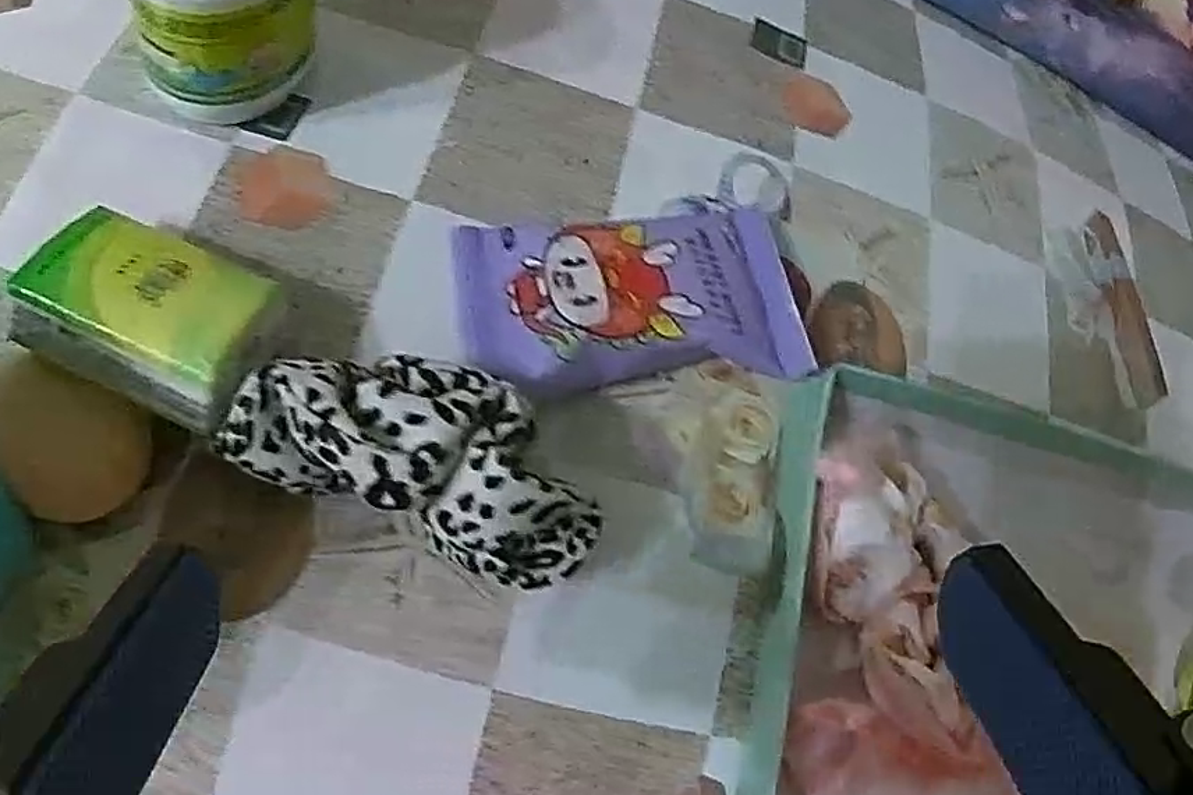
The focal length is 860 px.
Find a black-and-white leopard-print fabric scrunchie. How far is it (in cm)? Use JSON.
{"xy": [411, 459], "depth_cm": 17.5}
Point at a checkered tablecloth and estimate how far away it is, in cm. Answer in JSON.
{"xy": [356, 759], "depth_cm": 18.8}
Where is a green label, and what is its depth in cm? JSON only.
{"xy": [229, 39], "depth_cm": 21.8}
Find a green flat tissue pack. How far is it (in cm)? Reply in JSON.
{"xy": [142, 313], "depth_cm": 18.6}
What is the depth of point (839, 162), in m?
0.315
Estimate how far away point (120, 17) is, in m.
0.263
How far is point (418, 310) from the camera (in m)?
0.246
